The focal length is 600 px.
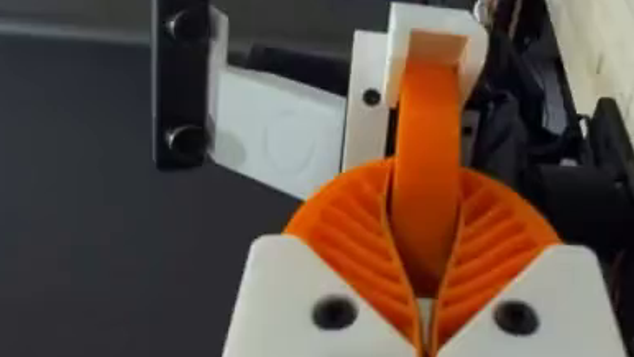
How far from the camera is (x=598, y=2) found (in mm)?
503

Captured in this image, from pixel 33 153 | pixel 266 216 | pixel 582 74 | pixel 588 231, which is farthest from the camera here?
pixel 33 153

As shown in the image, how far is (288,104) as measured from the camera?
31.4cm

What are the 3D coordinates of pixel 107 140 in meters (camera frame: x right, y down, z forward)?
(-0.903, -0.170, 2.787)

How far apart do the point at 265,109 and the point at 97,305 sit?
2086mm

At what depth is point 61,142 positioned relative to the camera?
2.796 meters

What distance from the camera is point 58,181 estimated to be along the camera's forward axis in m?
2.637

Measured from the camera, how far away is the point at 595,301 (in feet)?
0.446

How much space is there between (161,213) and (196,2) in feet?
7.381

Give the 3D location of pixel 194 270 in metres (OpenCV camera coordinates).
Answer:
(-0.438, 0.335, 2.308)

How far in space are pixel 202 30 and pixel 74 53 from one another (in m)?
3.155

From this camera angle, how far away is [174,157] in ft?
1.160

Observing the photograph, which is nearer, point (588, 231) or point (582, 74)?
point (588, 231)

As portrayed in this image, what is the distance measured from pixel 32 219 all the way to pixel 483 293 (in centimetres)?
261.6

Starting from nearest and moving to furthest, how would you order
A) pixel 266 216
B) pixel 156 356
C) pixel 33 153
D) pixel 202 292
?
pixel 156 356 < pixel 202 292 < pixel 266 216 < pixel 33 153

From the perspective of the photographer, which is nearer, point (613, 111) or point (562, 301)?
point (562, 301)

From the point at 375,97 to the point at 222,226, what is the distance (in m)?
2.219

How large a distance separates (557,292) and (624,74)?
1.173 feet

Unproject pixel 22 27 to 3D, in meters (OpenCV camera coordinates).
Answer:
(-1.497, -0.783, 3.304)

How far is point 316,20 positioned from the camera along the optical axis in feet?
10.557

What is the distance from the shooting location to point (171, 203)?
8.329 feet

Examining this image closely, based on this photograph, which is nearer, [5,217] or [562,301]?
[562,301]

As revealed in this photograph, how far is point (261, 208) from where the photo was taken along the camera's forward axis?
2.508 metres
